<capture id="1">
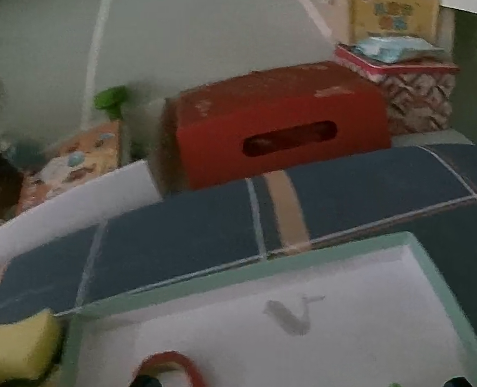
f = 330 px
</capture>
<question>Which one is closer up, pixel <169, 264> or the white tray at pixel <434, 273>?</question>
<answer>white tray at pixel <434, 273></answer>
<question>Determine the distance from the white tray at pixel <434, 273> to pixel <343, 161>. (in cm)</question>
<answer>22.1</answer>
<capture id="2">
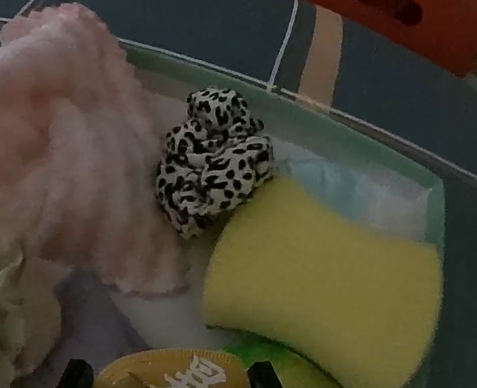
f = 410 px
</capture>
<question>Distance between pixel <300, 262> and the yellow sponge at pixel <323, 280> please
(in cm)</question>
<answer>1.2</answer>
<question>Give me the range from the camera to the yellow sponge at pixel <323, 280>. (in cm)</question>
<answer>15.8</answer>
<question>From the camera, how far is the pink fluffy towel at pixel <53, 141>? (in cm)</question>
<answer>16.5</answer>
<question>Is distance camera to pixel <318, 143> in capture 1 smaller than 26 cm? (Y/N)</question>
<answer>N</answer>
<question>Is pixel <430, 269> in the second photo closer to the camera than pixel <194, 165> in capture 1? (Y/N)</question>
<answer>Y</answer>
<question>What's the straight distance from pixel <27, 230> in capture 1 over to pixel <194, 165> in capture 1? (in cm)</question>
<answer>28.7</answer>
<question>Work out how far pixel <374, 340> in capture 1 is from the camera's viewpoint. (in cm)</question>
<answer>20.0</answer>
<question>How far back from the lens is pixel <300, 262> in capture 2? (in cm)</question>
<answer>16.2</answer>
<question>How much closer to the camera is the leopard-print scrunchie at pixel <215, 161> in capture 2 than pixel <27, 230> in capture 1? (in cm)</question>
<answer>28.6</answer>
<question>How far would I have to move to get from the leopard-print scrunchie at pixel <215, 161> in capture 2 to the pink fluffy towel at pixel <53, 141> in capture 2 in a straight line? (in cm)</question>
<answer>7.2</answer>
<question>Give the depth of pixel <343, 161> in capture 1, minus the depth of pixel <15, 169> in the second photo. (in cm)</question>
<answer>24.6</answer>
